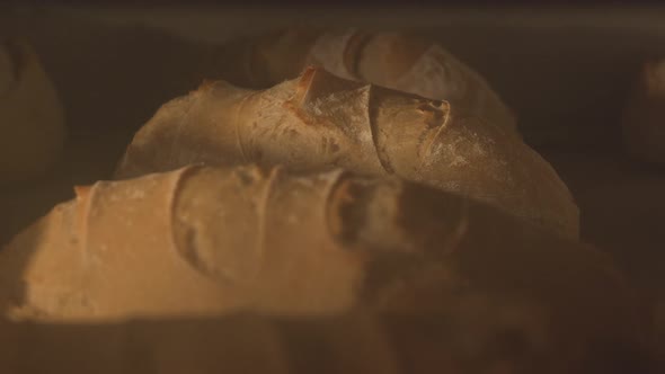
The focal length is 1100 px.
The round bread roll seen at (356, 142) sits 458 mm from the camera.
